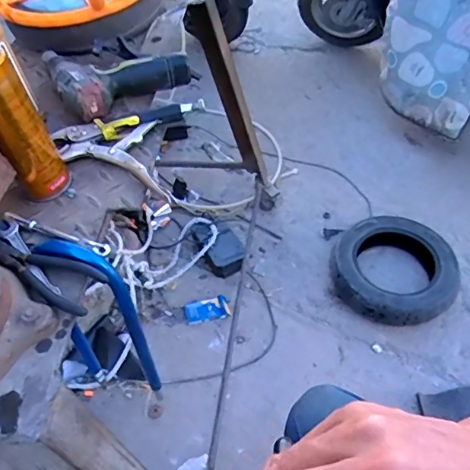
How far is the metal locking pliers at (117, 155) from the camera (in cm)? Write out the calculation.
Edges: (52, 138), (193, 107)
Real size parallel to the image plane ≈ 17.9 cm
Size in the image = √((193 − 52)² + (138 − 107)²) = 144 px
Focal length ≈ 500 px
Distance from the camera = focal length × real size ÷ size in the image = 500 × 17.9 ÷ 144 = 62.2 cm
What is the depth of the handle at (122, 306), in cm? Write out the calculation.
Edges: (38, 244), (161, 388)
Real size parallel to the image plane ≈ 23.9 cm
Size in the image = √((161 − 38)² + (388 − 244)²) = 189 px
Distance from the camera = focal length × real size ÷ size in the image = 500 × 23.9 ÷ 189 = 63.2 cm
